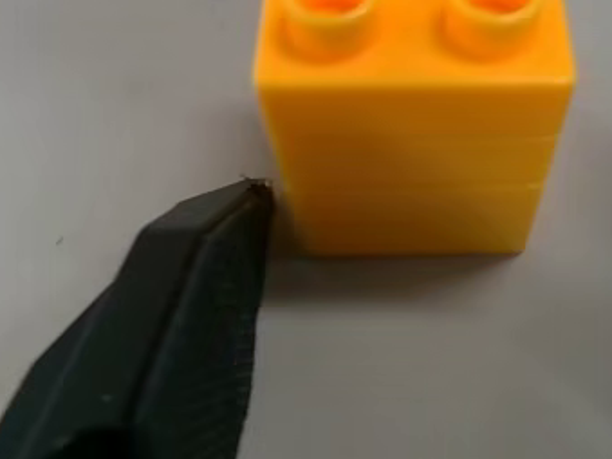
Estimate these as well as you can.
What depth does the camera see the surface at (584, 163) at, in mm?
97 mm
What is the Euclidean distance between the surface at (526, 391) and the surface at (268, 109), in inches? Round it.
2 in
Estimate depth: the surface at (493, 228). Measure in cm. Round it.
9 cm
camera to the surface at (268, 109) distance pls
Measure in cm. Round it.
7 cm
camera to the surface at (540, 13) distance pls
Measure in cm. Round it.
7 cm
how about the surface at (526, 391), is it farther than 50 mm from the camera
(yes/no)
yes
